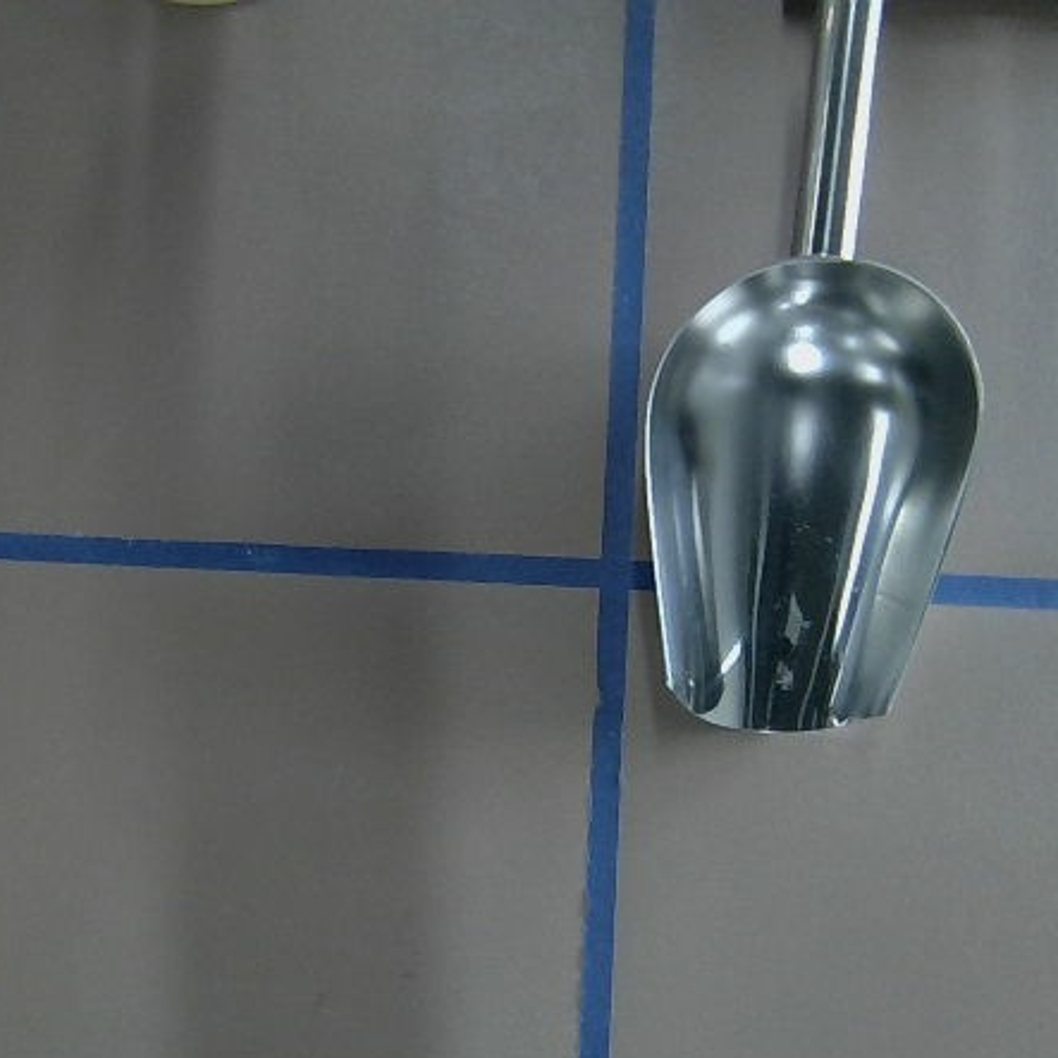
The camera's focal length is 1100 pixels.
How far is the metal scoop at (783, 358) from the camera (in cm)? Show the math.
Real span ≈ 9.0 cm
Edge pixels: (679, 332), (978, 407)
Span in the image = √((978 − 679)² + (407 − 332)²) = 308 px
Depth = focal length × real span / span in the image = 1100 × 9.0 / 308 = 32.1 cm
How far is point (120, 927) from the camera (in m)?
0.385
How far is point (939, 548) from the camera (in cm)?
33.6
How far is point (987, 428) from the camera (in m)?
0.367
